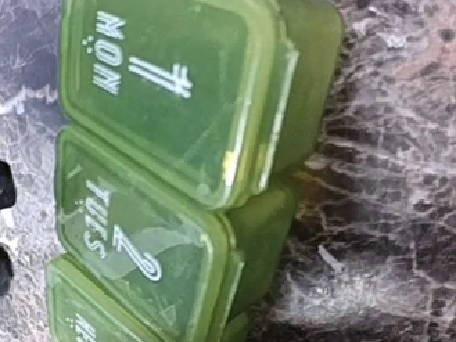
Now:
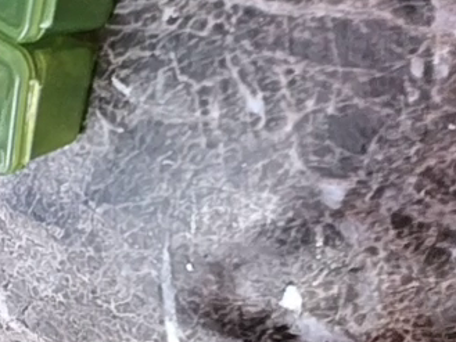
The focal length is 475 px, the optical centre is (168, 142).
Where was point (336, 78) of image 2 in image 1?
out of view
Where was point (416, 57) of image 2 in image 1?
out of view
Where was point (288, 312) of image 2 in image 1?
out of view
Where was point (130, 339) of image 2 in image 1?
out of view
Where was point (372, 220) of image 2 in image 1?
out of view
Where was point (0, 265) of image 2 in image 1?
out of view
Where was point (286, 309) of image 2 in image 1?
out of view
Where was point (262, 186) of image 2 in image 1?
out of view
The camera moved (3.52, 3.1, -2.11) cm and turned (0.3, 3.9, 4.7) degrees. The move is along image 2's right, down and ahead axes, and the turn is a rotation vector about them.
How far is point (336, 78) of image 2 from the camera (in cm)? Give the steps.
Match in image 1: out of view, so can't triangulate
Depth by eye ≈ 7.4 cm
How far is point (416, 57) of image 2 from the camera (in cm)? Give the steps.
Match in image 1: out of view, so can't triangulate
Depth by eye ≈ 6.5 cm
